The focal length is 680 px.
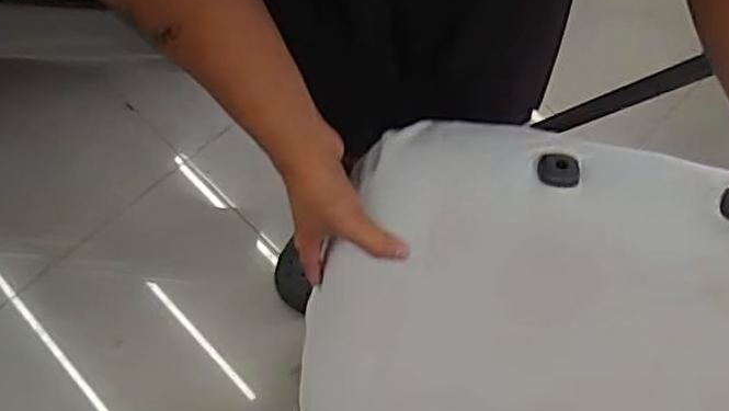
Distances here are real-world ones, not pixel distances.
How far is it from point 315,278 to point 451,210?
155 millimetres

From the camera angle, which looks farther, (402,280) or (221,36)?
(402,280)

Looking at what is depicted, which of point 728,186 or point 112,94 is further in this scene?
point 112,94

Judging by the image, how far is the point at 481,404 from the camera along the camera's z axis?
718mm

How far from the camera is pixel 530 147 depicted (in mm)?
566

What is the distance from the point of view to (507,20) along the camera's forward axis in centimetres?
65.1

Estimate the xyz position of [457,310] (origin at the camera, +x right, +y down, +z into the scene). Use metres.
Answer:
(0.086, 0.097, 0.631)

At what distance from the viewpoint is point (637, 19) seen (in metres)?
1.163

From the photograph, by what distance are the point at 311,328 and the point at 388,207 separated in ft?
0.699

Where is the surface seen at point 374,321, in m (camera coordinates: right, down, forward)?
(0.010, 0.115, 0.675)

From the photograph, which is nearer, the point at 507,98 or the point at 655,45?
the point at 507,98

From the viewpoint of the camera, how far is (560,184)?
0.553m

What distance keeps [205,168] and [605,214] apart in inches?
41.12

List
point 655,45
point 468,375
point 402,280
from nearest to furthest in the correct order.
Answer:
point 402,280
point 468,375
point 655,45

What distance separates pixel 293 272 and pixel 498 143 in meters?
0.701

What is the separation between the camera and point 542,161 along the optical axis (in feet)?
1.843

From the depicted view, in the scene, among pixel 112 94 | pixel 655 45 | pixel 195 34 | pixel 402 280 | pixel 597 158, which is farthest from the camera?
pixel 112 94

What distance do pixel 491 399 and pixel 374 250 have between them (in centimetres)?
24.8

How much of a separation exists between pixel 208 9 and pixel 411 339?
37.5cm

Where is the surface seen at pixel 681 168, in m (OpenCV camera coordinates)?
(0.258, -0.030, 0.555)

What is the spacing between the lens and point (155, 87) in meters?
1.421

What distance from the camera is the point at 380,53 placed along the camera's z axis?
0.665 metres

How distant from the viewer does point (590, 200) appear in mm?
563
